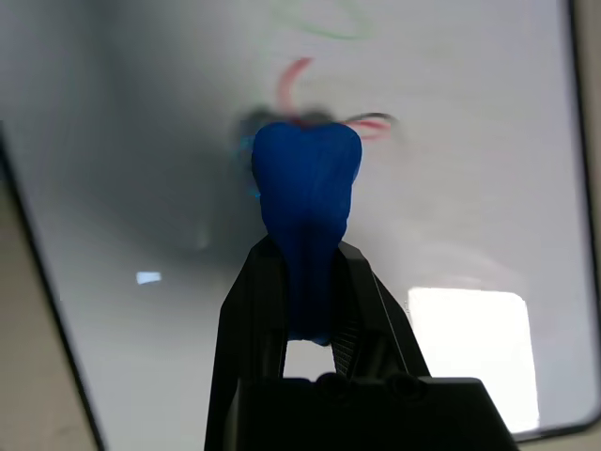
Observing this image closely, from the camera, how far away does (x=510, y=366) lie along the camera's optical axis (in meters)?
0.189

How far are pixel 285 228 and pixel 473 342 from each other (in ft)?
0.412

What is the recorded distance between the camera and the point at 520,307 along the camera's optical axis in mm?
183

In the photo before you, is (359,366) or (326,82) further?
(326,82)

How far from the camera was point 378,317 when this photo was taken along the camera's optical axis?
93mm

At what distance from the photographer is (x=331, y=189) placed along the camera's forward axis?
0.124 m

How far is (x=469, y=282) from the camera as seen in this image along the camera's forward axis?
0.582 feet

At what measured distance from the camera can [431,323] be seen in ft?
0.590

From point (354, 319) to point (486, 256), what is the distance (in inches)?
4.38

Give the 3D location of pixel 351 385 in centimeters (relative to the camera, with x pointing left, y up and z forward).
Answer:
(-1.0, -2.8, 6.5)

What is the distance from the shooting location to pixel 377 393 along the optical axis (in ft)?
0.212

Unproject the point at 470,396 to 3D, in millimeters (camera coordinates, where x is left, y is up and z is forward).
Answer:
(-31, -30, 65)

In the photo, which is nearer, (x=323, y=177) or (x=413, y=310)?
(x=323, y=177)

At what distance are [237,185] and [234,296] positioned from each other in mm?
73

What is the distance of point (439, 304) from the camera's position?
7.02 inches

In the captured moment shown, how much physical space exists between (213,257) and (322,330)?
0.223 ft

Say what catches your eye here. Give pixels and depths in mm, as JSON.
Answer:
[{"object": "blue eraser", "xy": [306, 183], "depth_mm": 124}]
